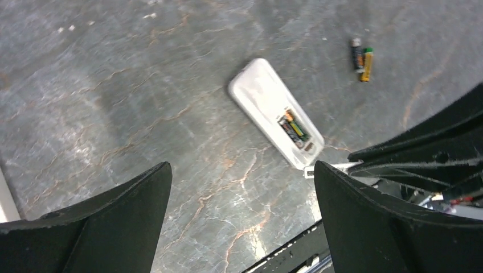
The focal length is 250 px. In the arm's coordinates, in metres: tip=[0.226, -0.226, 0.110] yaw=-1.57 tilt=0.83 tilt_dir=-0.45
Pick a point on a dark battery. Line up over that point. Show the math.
Dark battery: pixel (357, 58)
Spot straight below the gripper: (198, 142)
Error right in the image ≈ 0.200 m
Error up in the image ≈ 0.091 m
Image right, in the arm's axes = (cos(yaw), sin(yaw)) = (cos(-1.57), sin(-1.57)) = (0.001, -1.000)
Image up, in the arm's axes = (-sin(yaw), cos(yaw)) = (1.000, 0.001)
Move = error right * image right + error up * image up = 0.200 * (0.001, -1.000) + 0.091 * (1.000, 0.001) = (0.091, -0.200) m
Target = tip + move = (0.226, -0.226) + (0.091, -0.200) = (0.317, -0.426) m
Distance to move = sqrt(0.091^2 + (-0.200)^2) = 0.220 m
Lined up already (within 0.02 m)? 0.220 >= 0.02, so no
